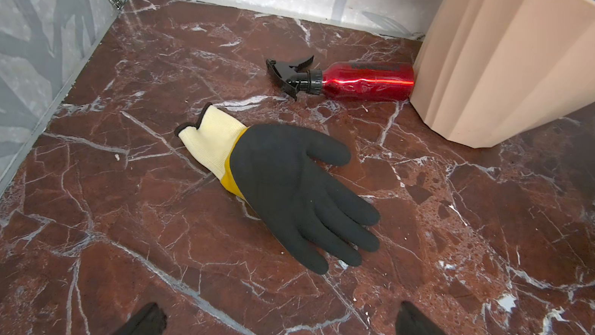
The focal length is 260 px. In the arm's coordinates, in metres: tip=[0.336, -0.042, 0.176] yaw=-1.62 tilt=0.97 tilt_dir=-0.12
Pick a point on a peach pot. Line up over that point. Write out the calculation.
Peach pot: pixel (525, 50)
Going straight down, the gripper lands at: (260, 317)
Offset right in the image ≈ 0.213 m
Offset up in the image ≈ 0.185 m
Image right, in the arm's axes = (cos(yaw), sin(yaw)) = (cos(-1.62), sin(-1.62)) = (-0.049, -0.999)
Image up, in the arm's axes = (-sin(yaw), cos(yaw)) = (0.999, -0.049)
Move = offset right × image right + offset up × image up = 0.213 × (-0.049, -0.999) + 0.185 × (0.999, -0.049) = (0.174, -0.222) m
New position = tip + move = (0.336, -0.042) + (0.174, -0.222) = (0.510, -0.264) m
Distance to move = √(0.174² + (-0.222)²) = 0.282 m
Lined up before moving (within 0.02 m)? 0.282 ≥ 0.02, so no
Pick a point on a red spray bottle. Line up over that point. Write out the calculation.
Red spray bottle: pixel (348, 80)
Going straight down, the gripper lands at: (260, 317)
Offset right in the image ≈ 0.103 m
Offset up in the image ≈ 0.247 m
Image right, in the arm's axes = (cos(yaw), sin(yaw)) = (cos(-1.62), sin(-1.62)) = (-0.049, -0.999)
Image up, in the arm's axes = (-sin(yaw), cos(yaw)) = (0.999, -0.049)
Move = offset right × image right + offset up × image up = 0.103 × (-0.049, -0.999) + 0.247 × (0.999, -0.049) = (0.242, -0.115) m
New position = tip + move = (0.336, -0.042) + (0.242, -0.115) = (0.578, -0.157) m
Distance to move = √(0.242² + (-0.115)²) = 0.268 m
Lined up before moving (within 0.02 m)? 0.268 ≥ 0.02, so no
